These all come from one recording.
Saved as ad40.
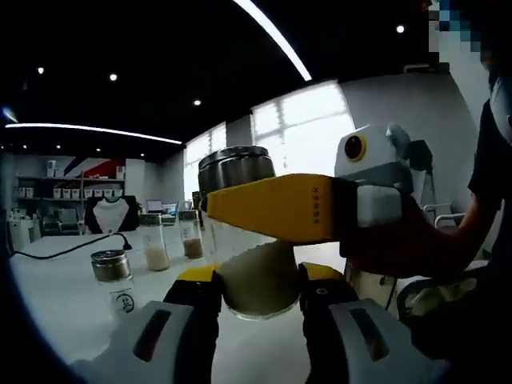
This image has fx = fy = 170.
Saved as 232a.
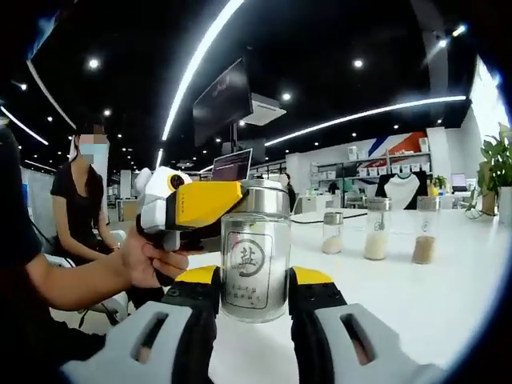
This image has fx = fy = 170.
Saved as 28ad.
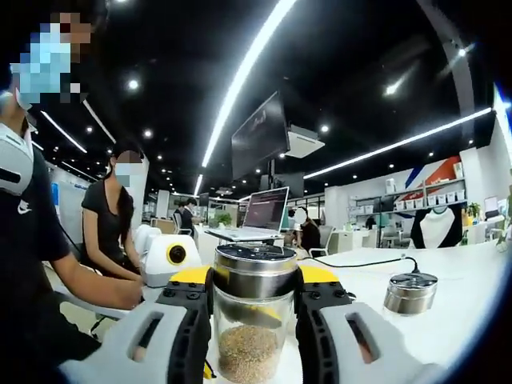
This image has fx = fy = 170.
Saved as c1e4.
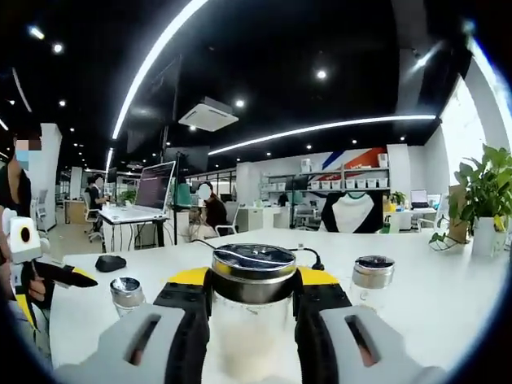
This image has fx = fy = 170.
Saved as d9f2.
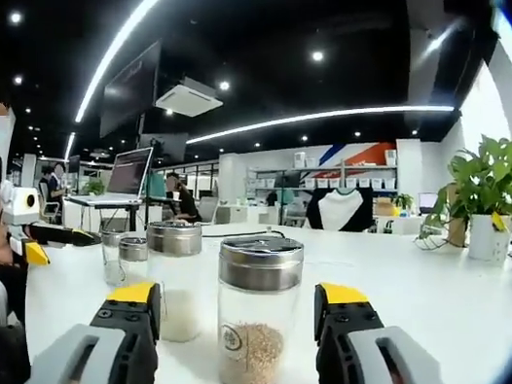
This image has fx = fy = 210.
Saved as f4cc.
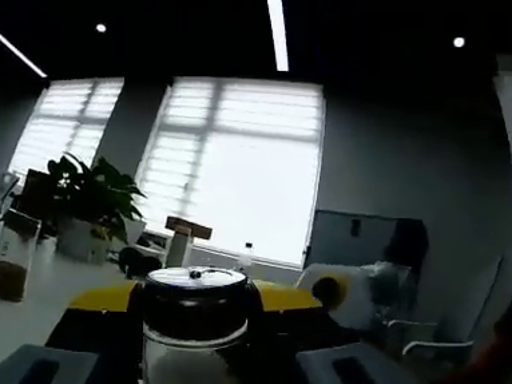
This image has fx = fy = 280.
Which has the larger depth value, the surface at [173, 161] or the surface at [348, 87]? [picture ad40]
the surface at [173, 161]
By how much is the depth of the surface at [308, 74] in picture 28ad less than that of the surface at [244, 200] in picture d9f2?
7.6 feet
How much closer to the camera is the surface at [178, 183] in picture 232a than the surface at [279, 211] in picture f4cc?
7.3 feet
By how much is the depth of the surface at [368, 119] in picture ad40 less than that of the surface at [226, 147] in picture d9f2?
13.2 feet
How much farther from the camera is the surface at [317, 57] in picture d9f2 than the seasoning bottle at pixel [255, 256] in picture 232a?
6.1 feet
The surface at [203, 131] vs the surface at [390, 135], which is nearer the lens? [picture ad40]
the surface at [390, 135]
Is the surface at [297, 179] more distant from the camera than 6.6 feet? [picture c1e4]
yes
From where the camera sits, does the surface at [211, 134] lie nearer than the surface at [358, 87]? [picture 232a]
yes
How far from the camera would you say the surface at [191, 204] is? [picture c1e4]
6.0 feet
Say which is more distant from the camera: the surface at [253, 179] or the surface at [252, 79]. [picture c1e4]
the surface at [253, 179]
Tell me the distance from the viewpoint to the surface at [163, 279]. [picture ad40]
0.8 feet
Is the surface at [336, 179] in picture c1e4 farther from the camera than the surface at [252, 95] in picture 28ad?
yes
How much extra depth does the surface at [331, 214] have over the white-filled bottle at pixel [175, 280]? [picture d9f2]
3.4 feet
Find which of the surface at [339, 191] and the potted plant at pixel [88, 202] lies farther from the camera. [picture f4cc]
the surface at [339, 191]
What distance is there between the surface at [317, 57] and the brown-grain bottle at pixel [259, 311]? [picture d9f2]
8.5 feet
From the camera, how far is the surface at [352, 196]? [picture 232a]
13.3 feet
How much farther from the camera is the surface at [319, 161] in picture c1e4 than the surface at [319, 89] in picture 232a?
7.5 feet
